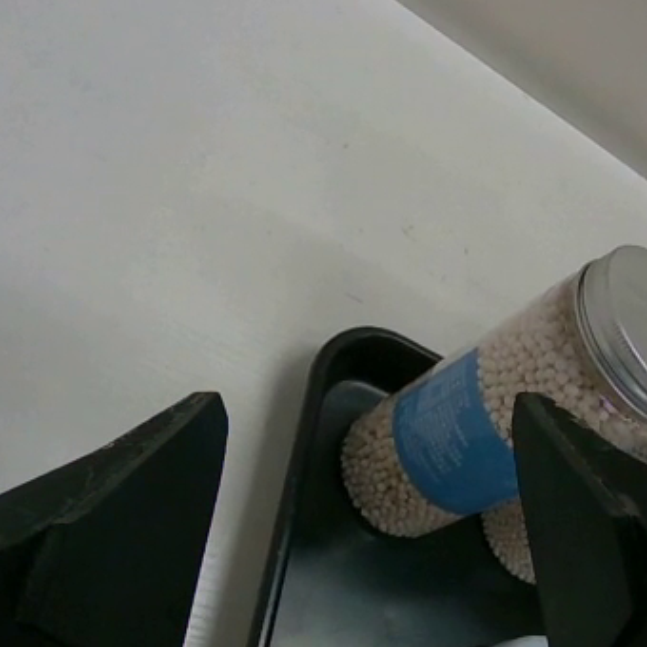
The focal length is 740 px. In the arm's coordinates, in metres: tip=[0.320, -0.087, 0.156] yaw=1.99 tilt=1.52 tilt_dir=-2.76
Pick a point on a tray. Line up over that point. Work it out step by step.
Tray: pixel (354, 600)
Spot straight below the gripper: (121, 586)
Error right in the picture ≈ 0.090 m
Error up in the picture ≈ 0.010 m
Picture right, in the arm's axes = (cos(yaw), sin(yaw)) = (cos(1.99), sin(1.99)) = (-0.407, 0.913)
Picture up, in the arm's axes = (-sin(yaw), cos(yaw)) = (-0.913, -0.407)
Move = error right × picture right + error up × picture up = 0.090 × (-0.407, 0.913) + 0.010 × (-0.913, -0.407) = (-0.046, 0.078) m
Target = tip + move = (0.320, -0.087) + (-0.046, 0.078) = (0.274, -0.009) m
Distance to move = √((-0.046)² + 0.078²) = 0.091 m
Already lined up (within 0.02 m)? 0.091 ≥ 0.02, so no
